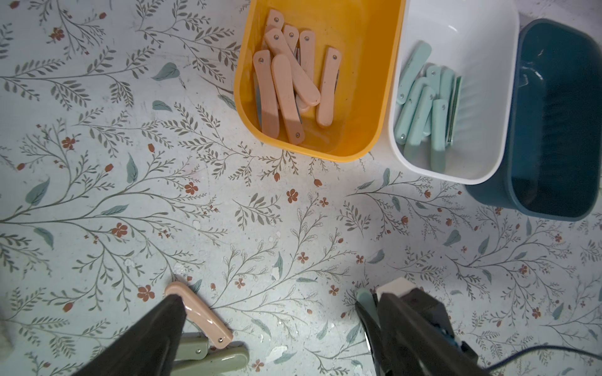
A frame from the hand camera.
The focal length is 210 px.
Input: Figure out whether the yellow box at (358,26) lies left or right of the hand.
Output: Pretty sure it's right.
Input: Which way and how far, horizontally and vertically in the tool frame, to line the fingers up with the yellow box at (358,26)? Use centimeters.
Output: Move the gripper 10.1 cm right and 14.2 cm up.
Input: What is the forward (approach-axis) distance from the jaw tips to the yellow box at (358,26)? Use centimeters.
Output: Roughly 29.4 cm ahead of the tips.
